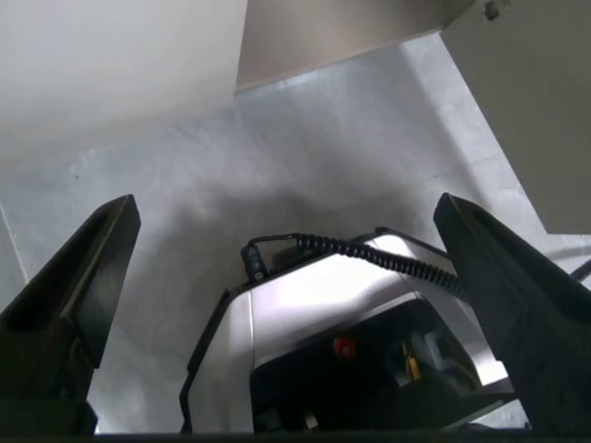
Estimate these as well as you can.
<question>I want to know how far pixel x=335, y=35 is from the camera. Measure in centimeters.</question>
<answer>About 62.8 cm.</answer>
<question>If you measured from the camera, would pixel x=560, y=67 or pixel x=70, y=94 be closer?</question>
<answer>Pixel x=70, y=94.</answer>
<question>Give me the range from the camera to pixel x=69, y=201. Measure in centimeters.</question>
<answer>About 65.0 cm.</answer>
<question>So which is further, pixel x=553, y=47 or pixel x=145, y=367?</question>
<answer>Pixel x=145, y=367.</answer>
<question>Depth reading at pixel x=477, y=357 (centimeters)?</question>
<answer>About 56.0 cm.</answer>
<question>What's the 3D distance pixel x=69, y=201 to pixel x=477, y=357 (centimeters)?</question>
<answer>About 67.2 cm.</answer>
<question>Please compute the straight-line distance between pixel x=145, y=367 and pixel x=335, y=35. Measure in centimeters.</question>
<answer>About 64.7 cm.</answer>
